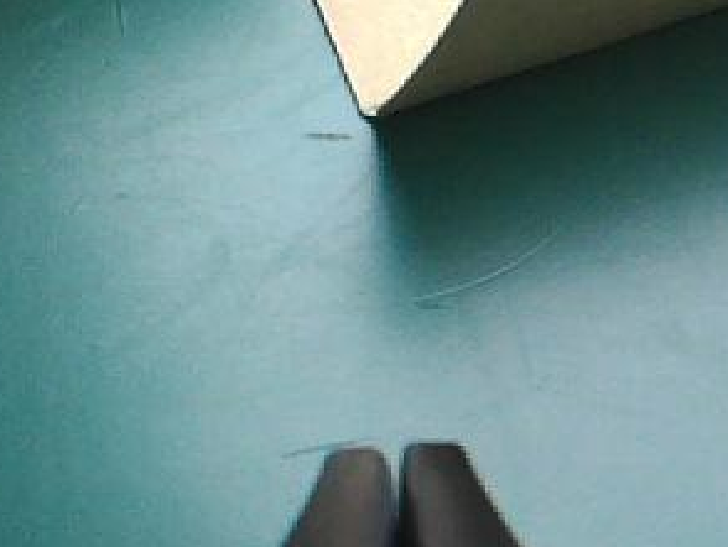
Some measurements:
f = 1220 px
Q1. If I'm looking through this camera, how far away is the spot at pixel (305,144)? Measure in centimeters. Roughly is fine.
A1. 25 centimeters

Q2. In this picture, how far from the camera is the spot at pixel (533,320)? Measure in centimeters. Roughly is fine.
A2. 25 centimeters

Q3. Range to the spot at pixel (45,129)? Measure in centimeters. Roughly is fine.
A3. 25 centimeters

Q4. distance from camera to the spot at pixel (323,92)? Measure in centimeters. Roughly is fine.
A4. 26 centimeters

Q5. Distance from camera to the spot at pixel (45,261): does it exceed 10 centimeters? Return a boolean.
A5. true

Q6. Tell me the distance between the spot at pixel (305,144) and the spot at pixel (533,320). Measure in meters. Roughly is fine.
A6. 0.06 meters

